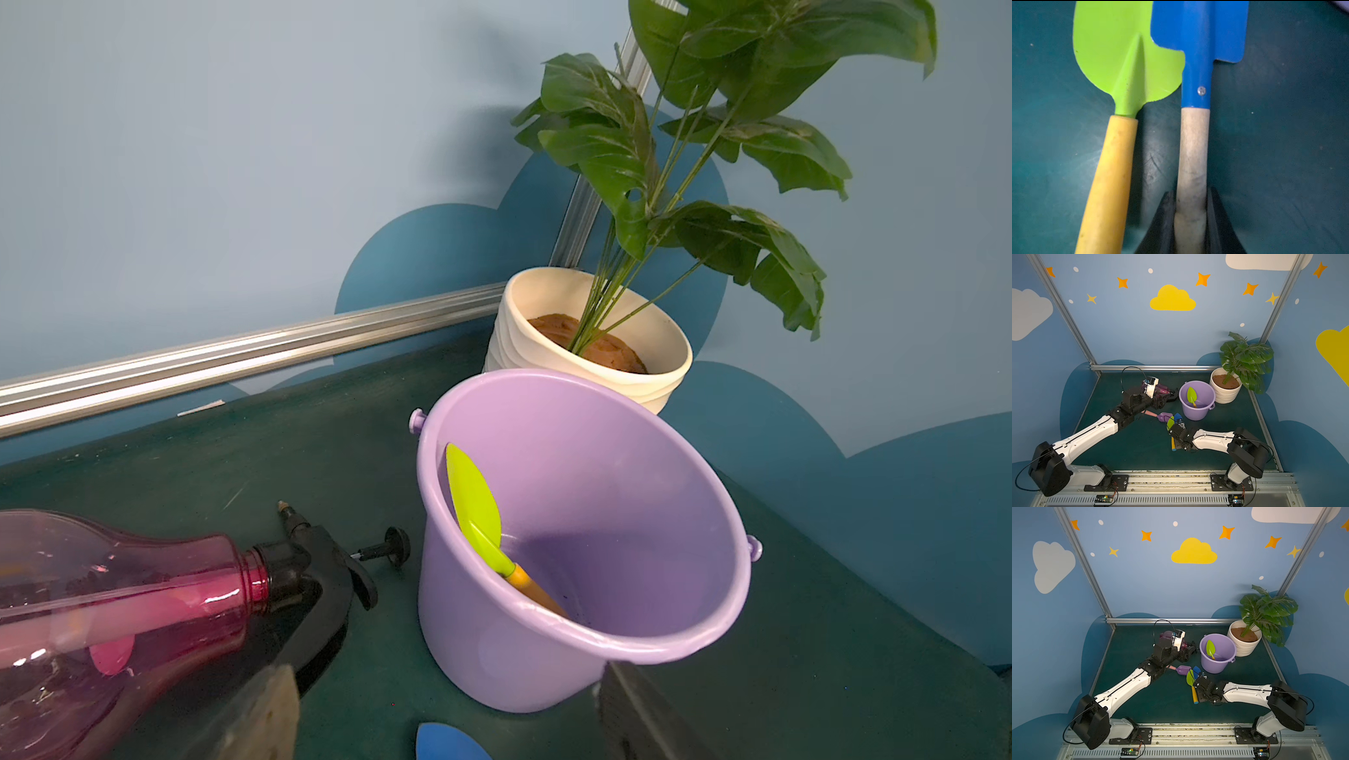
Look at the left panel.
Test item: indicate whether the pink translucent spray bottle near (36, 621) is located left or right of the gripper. left
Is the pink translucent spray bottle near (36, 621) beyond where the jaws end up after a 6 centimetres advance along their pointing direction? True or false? true
